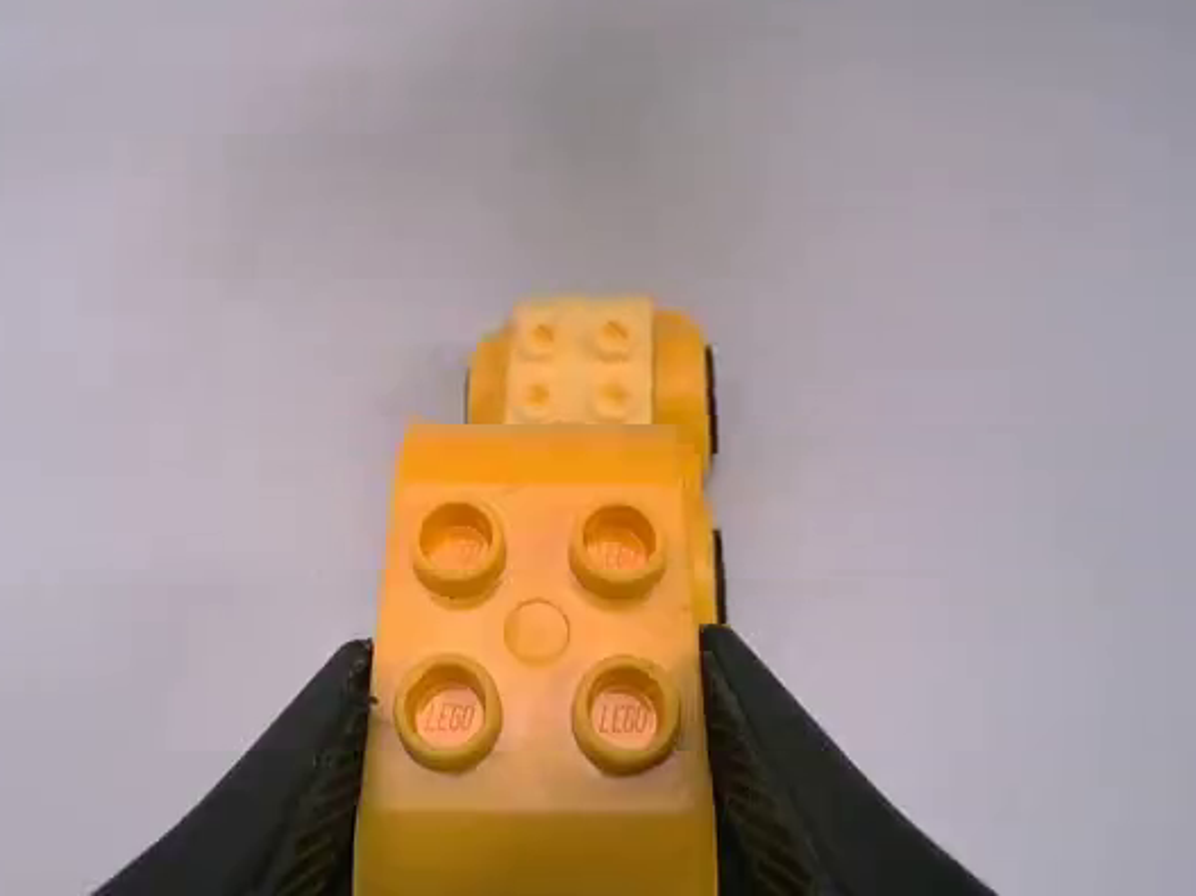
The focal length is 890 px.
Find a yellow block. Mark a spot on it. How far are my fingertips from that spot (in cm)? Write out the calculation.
Where the fingertips would meet: pixel (536, 681), depth ≈ 9.5 cm
Yellow block: pixel (536, 738), depth ≈ 8.0 cm
Ahead = object depth - fingertip depth = 8.0 - 9.5 = -1.5 cm
Right of the fingertips ≈ 0.0 cm
Down from the fingertips ≈ 0.0 cm
Total distance = sqrt(ahead^2 + right^2 + down^2) = sqrt((-1.5)^2 + 0.0^2 + 0.0^2) = 1.5 cm
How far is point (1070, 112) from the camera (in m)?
0.27
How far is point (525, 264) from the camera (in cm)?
27.0
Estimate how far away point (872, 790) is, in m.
0.06
